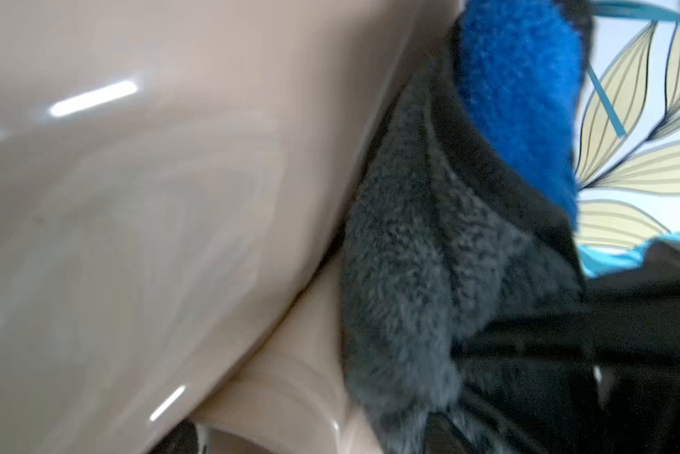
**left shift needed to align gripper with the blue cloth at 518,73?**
No

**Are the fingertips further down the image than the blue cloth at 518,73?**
Yes

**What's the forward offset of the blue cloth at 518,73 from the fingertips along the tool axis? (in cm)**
3.3 cm

